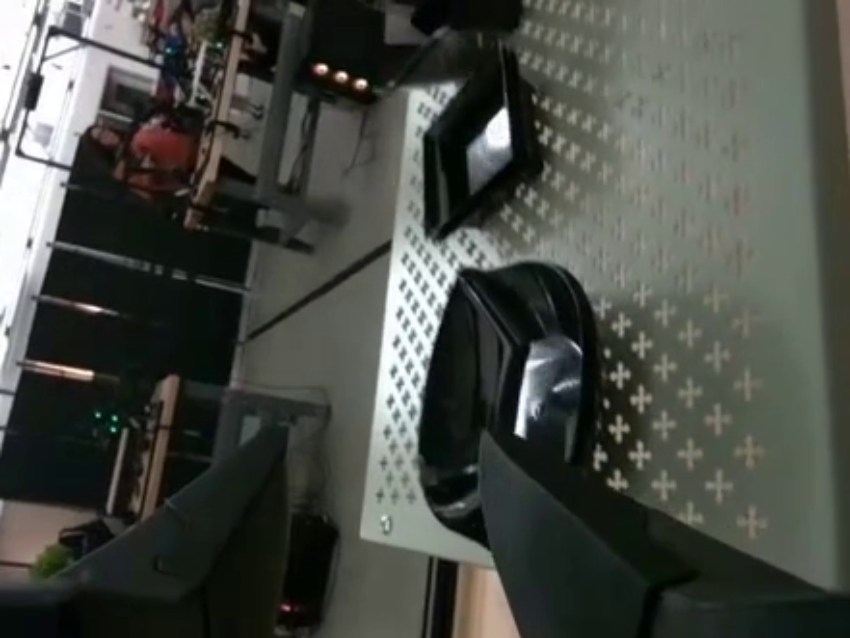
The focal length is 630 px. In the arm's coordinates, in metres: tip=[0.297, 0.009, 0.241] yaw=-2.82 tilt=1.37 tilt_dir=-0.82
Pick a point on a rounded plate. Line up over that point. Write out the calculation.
Rounded plate: at (507, 407)
Going straight down, the gripper lands at: (755, 559)
Offset right in the picture ≈ -0.038 m
Offset up in the picture ≈ 0.061 m
Picture right, in the arm's axes = (cos(yaw), sin(yaw)) = (cos(-2.82), sin(-2.82)) = (-0.949, -0.316)
Picture up, in the arm's axes = (-sin(yaw), cos(yaw)) = (0.316, -0.949)
Move = offset right × picture right + offset up × picture up = -0.038 × (-0.949, -0.316) + 0.061 × (0.316, -0.949) = (0.055, -0.046) m
Goal = tip + move = (0.297, 0.009) + (0.055, -0.046) = (0.352, -0.037) m
Length of the move = √(0.055² + (-0.046)²) = 0.072 m
Lined up already (within 0.02 m)? 0.072 ≥ 0.02, so no
